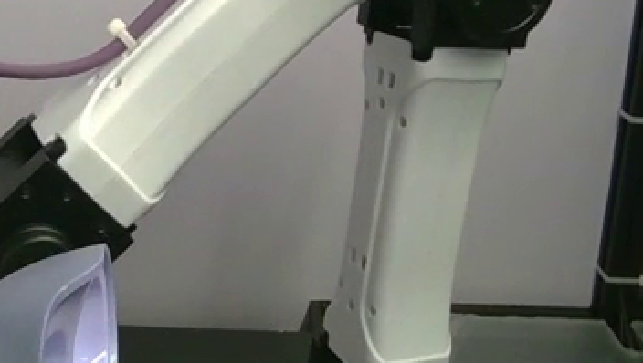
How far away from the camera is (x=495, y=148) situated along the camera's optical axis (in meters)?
0.787

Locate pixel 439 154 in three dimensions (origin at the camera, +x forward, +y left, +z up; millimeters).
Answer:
(427, -60, 15)

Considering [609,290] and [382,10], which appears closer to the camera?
[382,10]

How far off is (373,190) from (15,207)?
198mm

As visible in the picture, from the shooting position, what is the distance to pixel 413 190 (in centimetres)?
43.1

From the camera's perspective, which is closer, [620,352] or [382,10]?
[382,10]

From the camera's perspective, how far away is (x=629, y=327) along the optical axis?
0.808 m

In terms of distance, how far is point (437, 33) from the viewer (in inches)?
15.31

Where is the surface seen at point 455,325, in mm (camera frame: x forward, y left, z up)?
(809, -126, -139)

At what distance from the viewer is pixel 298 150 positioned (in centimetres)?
78.6

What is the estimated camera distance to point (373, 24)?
1.428 feet

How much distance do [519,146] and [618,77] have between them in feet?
0.349

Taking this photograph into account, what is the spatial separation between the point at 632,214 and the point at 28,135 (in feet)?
2.007

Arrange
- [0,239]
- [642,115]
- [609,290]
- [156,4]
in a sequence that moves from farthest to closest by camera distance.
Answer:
[609,290] → [642,115] → [156,4] → [0,239]

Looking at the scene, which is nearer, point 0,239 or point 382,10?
point 0,239

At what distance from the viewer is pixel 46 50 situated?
736mm

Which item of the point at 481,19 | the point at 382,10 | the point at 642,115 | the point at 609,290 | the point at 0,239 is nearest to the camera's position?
the point at 0,239

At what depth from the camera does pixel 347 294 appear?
47.5 cm

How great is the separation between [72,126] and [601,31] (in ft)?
1.852

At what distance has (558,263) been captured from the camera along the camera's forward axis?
32.82 inches

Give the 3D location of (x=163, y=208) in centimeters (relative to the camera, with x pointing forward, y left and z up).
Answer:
(80.0, 16.2, -2.8)

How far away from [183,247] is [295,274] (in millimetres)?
118

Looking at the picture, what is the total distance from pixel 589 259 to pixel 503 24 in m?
0.497
